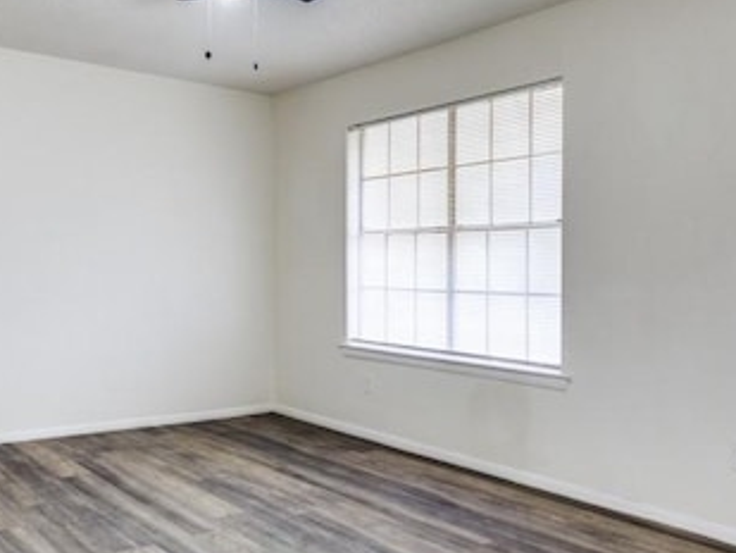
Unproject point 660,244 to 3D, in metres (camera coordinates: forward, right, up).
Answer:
(3.74, 1.35, 0.15)

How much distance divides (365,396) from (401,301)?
0.72 meters

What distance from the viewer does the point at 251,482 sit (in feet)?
13.1

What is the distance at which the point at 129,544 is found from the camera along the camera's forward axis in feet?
9.88

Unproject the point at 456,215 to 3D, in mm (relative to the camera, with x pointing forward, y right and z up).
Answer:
(4751, 520, 382)

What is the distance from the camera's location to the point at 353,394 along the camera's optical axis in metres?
5.30

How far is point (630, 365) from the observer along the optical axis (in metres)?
3.83

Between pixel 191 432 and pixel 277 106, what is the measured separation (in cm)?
271

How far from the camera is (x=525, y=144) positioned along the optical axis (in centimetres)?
434

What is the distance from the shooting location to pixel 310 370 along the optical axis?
568 centimetres

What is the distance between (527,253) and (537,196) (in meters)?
0.32

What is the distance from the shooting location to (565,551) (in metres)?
3.25

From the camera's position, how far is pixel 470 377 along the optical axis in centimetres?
450

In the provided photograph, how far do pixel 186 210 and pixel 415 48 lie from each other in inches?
81.0

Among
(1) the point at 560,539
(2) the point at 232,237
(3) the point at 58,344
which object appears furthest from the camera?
(2) the point at 232,237

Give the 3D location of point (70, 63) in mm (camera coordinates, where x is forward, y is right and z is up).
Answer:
(4836, -2082, 1490)

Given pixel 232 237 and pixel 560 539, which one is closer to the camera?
pixel 560 539

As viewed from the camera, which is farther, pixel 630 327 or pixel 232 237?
pixel 232 237

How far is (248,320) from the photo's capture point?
5.90 m

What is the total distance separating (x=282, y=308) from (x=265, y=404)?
31.6 inches

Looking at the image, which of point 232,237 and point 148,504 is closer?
point 148,504

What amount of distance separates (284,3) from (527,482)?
2899 mm

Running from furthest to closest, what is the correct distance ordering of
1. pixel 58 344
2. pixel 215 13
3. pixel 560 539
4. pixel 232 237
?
pixel 232 237
pixel 58 344
pixel 215 13
pixel 560 539
